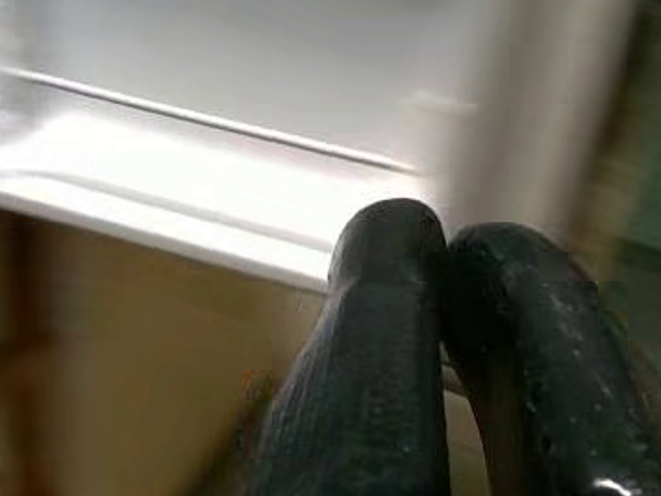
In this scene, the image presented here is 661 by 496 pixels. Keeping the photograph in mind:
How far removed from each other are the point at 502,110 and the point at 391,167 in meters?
0.059

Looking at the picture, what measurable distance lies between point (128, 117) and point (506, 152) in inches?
6.37

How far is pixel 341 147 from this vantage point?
0.312m

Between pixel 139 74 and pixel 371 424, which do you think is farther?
pixel 139 74

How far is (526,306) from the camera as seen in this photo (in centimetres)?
7.1

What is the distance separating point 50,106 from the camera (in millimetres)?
329

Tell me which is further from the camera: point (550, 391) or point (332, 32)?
point (332, 32)

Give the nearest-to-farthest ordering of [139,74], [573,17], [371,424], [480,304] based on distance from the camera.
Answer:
1. [371,424]
2. [480,304]
3. [573,17]
4. [139,74]

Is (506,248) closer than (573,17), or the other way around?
(506,248)

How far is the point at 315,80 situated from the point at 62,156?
105 mm

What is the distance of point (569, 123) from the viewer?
0.290m

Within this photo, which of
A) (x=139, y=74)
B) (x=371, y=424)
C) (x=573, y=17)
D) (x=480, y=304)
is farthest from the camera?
(x=139, y=74)

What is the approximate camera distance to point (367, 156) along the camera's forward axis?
0.310 meters

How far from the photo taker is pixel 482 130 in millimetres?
266

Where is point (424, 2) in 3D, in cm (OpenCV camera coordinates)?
(3.6, -9.4, 27.8)

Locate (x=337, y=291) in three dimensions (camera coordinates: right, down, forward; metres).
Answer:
(0.001, 0.004, 0.079)

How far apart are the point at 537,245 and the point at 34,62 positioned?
1.027 feet

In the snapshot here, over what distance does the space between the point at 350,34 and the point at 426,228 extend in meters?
0.219

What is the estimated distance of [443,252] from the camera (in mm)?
93

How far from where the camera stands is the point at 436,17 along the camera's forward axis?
0.914 feet

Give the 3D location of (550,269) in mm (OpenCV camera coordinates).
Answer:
(23, 2, 76)

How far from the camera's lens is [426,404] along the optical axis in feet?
0.204

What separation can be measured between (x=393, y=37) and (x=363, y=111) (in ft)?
0.109
